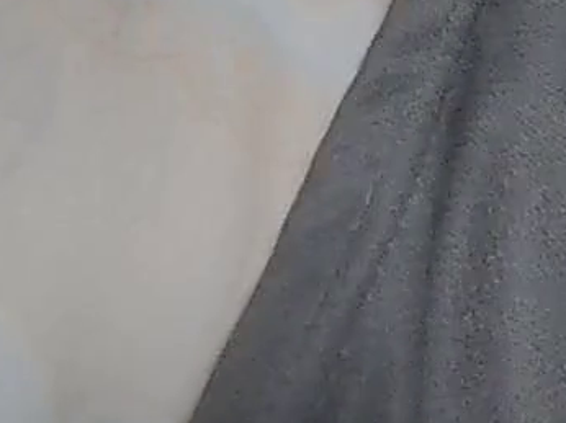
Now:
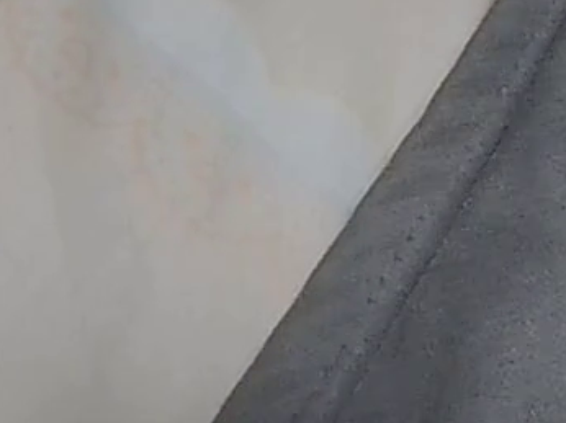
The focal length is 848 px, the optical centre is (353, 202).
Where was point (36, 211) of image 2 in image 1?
out of view
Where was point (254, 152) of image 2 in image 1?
out of view
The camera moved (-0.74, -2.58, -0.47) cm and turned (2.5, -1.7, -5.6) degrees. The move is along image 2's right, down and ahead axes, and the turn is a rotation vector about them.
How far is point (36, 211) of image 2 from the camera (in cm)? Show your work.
Match in image 1: out of view, so can't triangulate
Estimated depth ≈ 12.2 cm
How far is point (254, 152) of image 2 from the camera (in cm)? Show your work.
Match in image 1: out of view, so can't triangulate
Estimated depth ≈ 14.0 cm
